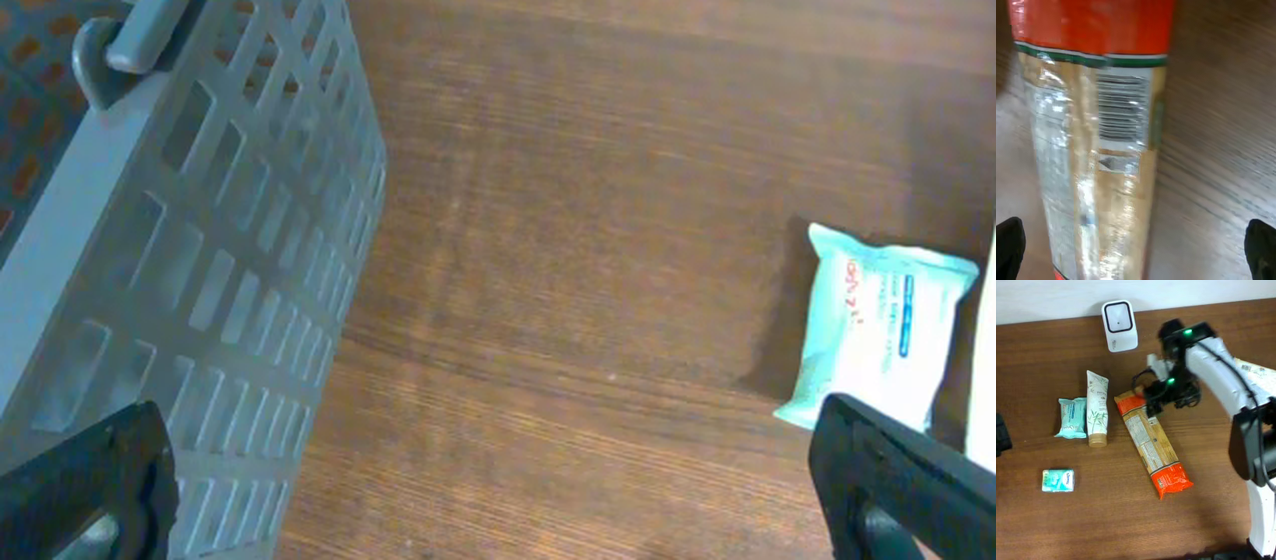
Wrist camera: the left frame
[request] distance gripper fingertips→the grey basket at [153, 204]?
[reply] 13.1 centimetres
